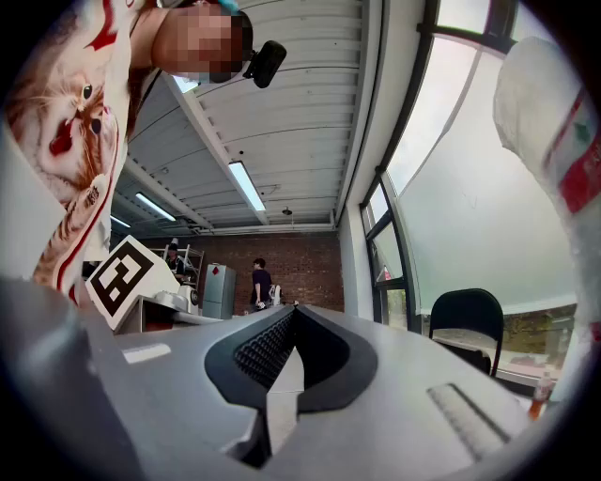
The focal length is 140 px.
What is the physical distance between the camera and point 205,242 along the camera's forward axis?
3.813 m

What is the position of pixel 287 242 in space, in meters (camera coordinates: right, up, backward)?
(-0.260, -0.124, -3.559)

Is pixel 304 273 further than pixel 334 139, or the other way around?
pixel 304 273

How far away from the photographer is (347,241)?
2.623 meters

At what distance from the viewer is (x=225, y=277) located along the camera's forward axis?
9.456 feet

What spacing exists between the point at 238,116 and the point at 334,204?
7.777 feet

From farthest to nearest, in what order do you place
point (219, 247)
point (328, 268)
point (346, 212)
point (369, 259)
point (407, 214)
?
1. point (219, 247)
2. point (328, 268)
3. point (346, 212)
4. point (369, 259)
5. point (407, 214)

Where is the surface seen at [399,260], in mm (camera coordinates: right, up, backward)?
(1242, -279, -1520)

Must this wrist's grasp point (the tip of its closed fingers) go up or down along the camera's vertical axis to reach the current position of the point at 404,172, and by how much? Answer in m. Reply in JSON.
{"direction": "up", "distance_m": 0.746}

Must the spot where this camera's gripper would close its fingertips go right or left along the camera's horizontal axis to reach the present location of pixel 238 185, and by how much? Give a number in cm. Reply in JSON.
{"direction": "left", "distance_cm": 91.3}

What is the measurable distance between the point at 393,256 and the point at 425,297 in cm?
73.7

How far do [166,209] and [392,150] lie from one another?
4.950 meters

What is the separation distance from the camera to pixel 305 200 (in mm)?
2908

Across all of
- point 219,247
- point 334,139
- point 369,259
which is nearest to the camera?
point 334,139

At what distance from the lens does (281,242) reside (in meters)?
3.575

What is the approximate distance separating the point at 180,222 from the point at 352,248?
454.2 centimetres

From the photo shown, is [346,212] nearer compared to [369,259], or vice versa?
[369,259]

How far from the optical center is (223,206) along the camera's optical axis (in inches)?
121.41

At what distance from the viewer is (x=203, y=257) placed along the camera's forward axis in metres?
3.646

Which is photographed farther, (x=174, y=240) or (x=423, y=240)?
(x=174, y=240)

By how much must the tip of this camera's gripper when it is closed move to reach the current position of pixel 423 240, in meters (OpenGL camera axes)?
(1.134, 0.026, -0.927)

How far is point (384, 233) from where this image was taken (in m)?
1.862

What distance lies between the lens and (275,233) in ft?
12.050

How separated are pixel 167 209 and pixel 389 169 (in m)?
4.882

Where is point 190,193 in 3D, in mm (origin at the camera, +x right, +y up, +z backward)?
(-2324, 947, -2571)

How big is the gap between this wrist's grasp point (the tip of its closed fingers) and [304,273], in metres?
3.265

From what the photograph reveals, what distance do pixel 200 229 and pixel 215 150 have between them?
3010 millimetres
